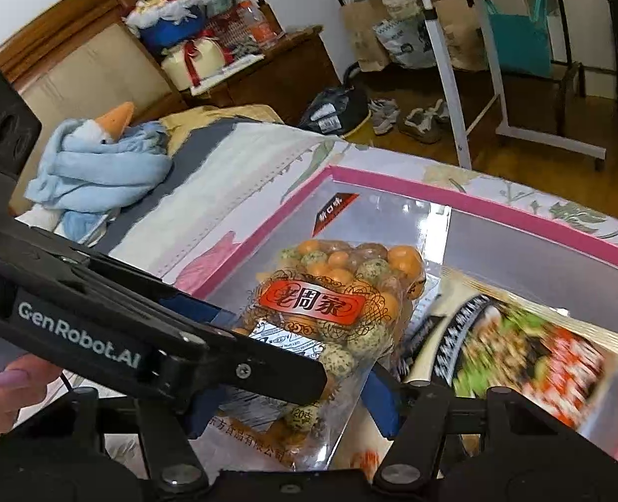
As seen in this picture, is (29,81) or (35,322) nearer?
(35,322)

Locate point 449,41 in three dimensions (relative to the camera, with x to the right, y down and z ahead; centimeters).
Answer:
(51.3, -76.6, 112.6)

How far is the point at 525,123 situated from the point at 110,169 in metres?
1.237

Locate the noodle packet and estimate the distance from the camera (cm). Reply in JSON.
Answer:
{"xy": [540, 356], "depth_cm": 17.3}

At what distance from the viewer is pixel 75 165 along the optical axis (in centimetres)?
69.8

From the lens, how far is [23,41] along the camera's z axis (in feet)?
2.570

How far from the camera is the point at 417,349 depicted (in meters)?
0.210

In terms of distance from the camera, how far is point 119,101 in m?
0.982

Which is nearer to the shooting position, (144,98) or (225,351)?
(225,351)

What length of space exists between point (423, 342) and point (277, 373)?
0.399ft

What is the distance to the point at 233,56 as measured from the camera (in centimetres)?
107.4

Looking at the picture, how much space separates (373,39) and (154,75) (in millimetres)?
915

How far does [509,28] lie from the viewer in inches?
36.87

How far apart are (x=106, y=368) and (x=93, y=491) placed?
0.134 ft

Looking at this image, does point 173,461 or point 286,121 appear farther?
point 286,121

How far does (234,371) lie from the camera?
0.112 metres

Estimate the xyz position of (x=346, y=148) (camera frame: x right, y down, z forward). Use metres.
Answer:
(0.061, -0.165, 0.587)

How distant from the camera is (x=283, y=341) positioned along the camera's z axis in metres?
0.152
